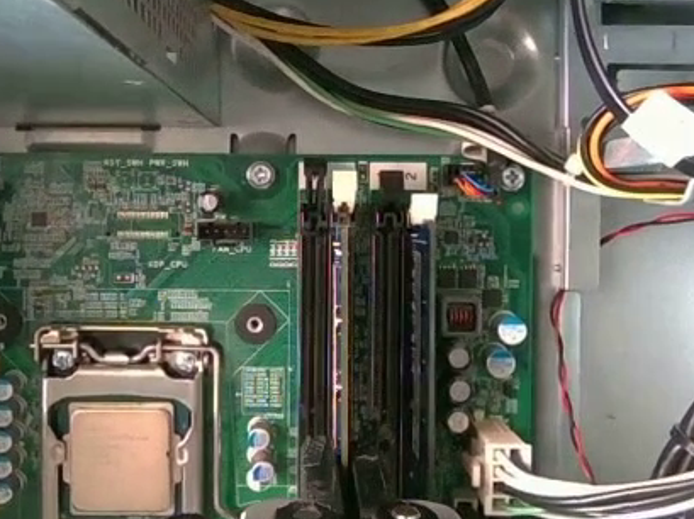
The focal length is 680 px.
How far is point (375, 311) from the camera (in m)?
0.182
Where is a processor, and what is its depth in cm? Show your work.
Position in the image: (121, 455)
Endpoints: (121, 402), (121, 516)
Span in the image = 516 - 402 = 114 px
Real span ~ 3.3 cm
Depth = focal length * real span / span in the image = 680 * 3.3 / 114 = 19.7 cm
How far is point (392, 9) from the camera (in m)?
0.204
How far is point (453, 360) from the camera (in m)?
0.183
